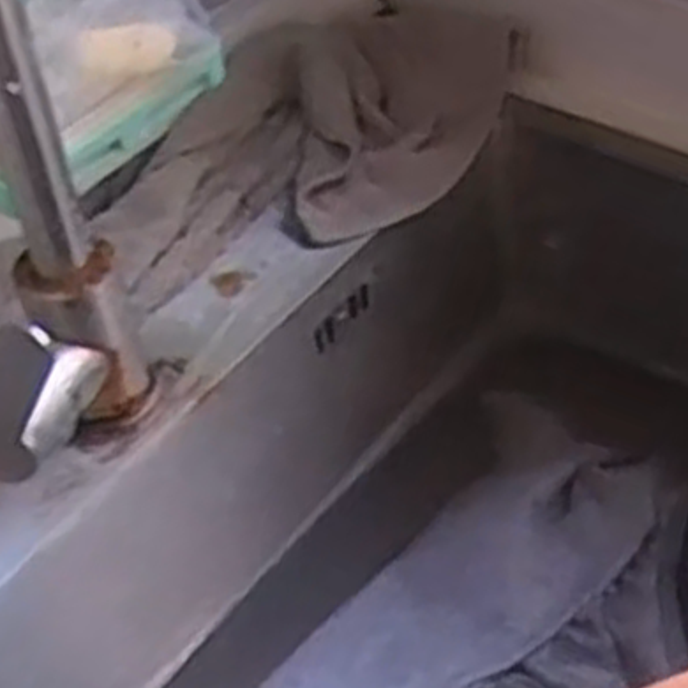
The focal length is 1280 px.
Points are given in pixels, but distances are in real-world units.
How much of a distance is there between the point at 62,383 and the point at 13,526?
0.217 feet

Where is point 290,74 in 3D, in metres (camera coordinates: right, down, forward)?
(-0.029, -0.146, 0.696)

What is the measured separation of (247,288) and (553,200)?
7.77 inches

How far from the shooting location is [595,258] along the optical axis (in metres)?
0.73

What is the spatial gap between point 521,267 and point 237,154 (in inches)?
7.48

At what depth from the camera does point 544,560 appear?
25.82 inches

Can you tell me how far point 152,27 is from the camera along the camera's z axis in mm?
536

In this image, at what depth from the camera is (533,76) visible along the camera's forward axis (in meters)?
0.72

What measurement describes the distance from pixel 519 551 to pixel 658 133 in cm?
24.1

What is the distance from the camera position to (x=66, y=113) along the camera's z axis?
52.4 cm

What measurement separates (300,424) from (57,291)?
18.6 cm

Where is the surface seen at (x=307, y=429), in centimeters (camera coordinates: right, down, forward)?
(-1.8, 4.4, 68.4)

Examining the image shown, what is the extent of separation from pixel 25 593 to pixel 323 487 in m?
0.21

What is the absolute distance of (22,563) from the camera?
538 millimetres

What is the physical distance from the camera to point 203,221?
25.58 inches

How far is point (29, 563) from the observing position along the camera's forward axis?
1.772 ft

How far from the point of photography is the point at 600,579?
65.5cm

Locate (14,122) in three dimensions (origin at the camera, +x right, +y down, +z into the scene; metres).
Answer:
(-0.115, -0.079, 0.469)
